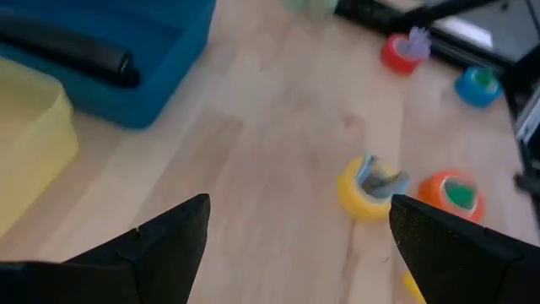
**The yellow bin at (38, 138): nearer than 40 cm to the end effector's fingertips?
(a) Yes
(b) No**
a

